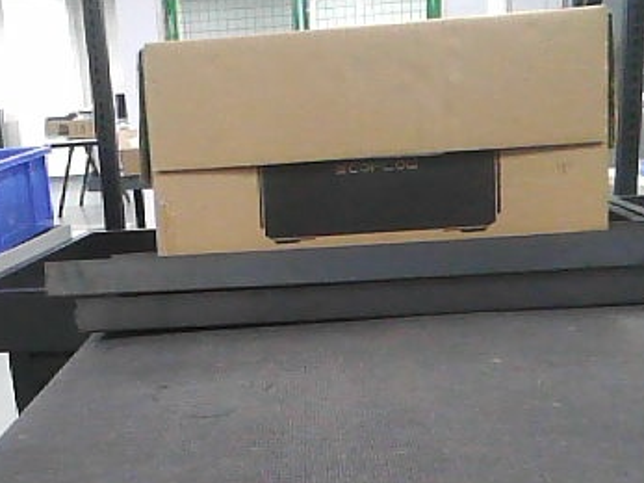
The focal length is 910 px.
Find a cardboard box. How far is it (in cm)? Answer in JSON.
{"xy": [275, 155], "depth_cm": 93.4}
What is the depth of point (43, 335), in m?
1.385
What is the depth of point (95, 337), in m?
0.993
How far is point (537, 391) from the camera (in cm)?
70.5
